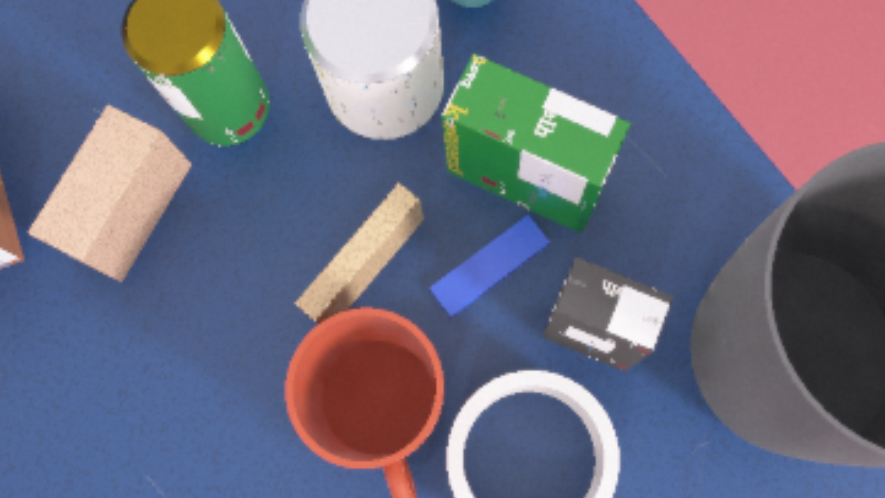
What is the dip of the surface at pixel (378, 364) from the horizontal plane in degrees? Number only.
0
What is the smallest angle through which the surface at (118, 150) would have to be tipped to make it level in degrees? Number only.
0
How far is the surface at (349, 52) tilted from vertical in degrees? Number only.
90
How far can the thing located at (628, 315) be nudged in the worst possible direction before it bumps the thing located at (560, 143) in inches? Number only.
1.5
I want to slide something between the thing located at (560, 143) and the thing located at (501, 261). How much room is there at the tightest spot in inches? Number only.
0.2
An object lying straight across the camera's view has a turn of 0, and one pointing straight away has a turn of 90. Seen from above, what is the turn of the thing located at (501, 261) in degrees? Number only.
37
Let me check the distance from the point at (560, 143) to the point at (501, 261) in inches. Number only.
4.6
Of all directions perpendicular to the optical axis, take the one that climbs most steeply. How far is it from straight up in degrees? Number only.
79
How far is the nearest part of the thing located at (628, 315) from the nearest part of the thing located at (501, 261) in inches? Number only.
1.1
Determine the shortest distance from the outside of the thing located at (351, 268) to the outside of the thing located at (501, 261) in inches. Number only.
1.2
